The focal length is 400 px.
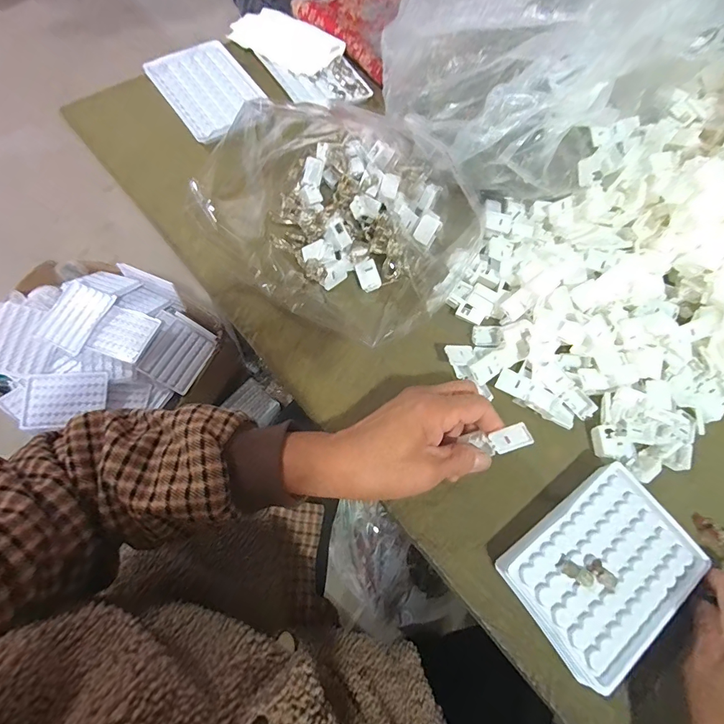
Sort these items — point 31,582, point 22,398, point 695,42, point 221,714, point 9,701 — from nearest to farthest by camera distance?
point 9,701
point 221,714
point 31,582
point 695,42
point 22,398

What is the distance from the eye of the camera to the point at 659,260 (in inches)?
15.39

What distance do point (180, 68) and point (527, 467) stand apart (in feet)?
1.809

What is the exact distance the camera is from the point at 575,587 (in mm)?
285

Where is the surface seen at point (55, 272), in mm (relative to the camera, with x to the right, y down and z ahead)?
(-629, -184, 825)

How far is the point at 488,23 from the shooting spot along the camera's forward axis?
0.341 metres

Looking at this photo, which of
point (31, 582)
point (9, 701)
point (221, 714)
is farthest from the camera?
point (31, 582)

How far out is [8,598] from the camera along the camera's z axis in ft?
0.694

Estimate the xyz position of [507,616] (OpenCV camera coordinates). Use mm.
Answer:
(108, 189, 299)

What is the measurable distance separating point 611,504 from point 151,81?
1.986 ft

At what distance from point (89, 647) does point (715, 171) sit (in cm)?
58.3

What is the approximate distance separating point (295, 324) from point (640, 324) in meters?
0.315

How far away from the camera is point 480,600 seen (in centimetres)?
30.0

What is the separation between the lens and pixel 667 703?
28.5 cm

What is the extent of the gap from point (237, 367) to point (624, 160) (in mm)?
785

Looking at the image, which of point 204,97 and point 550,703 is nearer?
point 550,703

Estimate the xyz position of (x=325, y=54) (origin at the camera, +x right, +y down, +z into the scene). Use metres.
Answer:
(-0.044, -0.369, 0.483)

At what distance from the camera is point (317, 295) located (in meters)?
0.380

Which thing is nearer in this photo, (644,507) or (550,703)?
(550,703)

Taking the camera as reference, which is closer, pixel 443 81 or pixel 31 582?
pixel 31 582

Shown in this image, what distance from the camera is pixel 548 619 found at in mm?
278

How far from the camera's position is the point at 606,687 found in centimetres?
26.3

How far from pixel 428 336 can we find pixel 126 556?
36.2 cm
